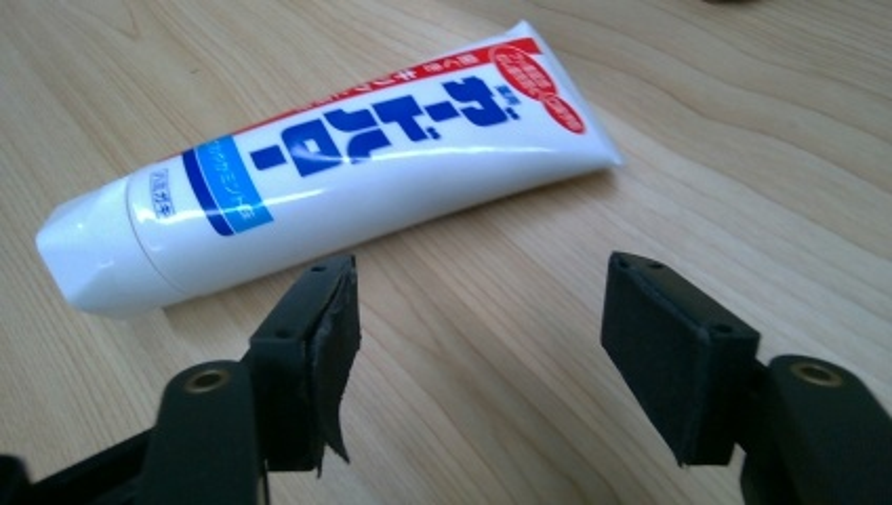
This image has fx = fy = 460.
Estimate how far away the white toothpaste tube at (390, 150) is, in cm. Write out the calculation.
Actual size ≈ 16.1 cm
Edge pixels: (44, 260), (578, 91)
Size in the image = √((578 - 44)² + (260 - 91)²) = 560 px
Depth = focal length · actual size / size in the image = 460 · 16.1 / 560 = 13.2 cm
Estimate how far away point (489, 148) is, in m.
0.13
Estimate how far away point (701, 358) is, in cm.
6.6
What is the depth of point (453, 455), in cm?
11.9
